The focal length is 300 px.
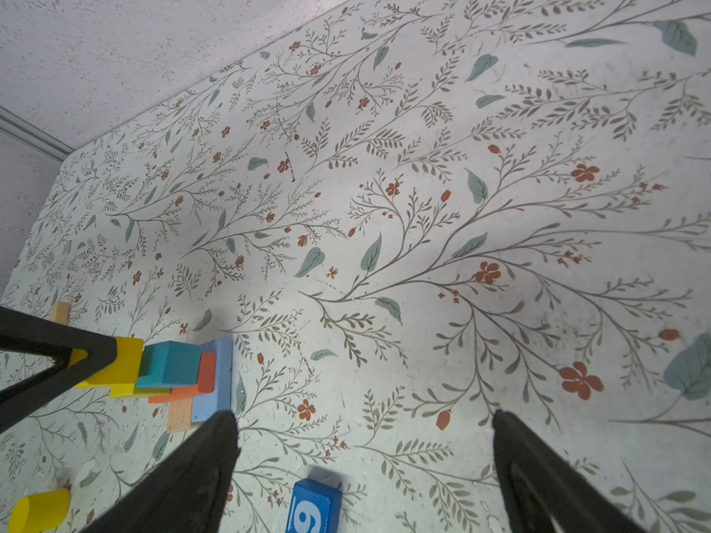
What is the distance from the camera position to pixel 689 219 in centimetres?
16.3

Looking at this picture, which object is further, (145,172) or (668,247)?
(145,172)

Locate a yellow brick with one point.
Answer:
(124, 390)

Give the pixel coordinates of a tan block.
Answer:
[179, 415]

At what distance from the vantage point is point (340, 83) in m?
0.34

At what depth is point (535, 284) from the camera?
7.38 inches

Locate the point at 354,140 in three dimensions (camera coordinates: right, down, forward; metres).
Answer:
(-0.001, -0.121, 0.301)

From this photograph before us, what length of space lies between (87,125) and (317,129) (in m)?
0.64

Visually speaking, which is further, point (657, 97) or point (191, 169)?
point (191, 169)

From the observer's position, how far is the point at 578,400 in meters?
0.16

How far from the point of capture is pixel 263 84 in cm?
41.2

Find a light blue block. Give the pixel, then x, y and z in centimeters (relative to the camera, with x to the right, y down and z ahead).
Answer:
(218, 378), at (-11.5, 8.8, 25.8)

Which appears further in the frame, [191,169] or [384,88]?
[191,169]

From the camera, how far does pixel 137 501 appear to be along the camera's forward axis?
6.3cm

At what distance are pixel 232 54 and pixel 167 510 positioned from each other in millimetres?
614

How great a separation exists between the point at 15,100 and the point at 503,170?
898mm

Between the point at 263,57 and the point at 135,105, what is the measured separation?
0.35 meters

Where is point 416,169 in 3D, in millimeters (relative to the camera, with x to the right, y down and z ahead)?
(53, -79, 256)

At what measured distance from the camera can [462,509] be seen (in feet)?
0.55

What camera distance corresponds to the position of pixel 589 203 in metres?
0.19

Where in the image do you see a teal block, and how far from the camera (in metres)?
[169,364], 0.227 metres
